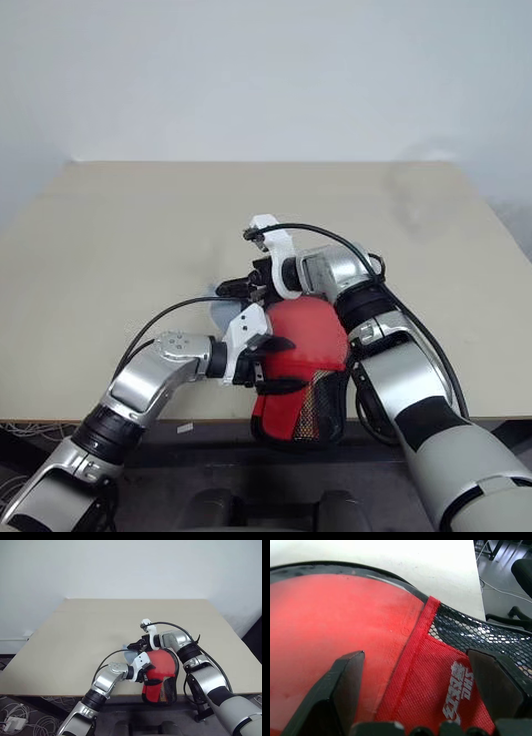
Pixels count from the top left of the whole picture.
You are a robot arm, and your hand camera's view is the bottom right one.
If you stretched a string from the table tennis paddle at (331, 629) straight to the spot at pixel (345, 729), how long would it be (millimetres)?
About 74 mm, straight-line.
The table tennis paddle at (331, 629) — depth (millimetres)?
Maybe 118 mm.
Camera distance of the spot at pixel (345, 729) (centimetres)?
It's roughly 6.4 cm from the lens.
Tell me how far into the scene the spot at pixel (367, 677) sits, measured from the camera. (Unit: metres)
Maybe 0.099 m.
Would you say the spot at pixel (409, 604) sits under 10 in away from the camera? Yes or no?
yes
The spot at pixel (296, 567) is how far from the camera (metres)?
Roughly 0.149 m from the viewpoint.
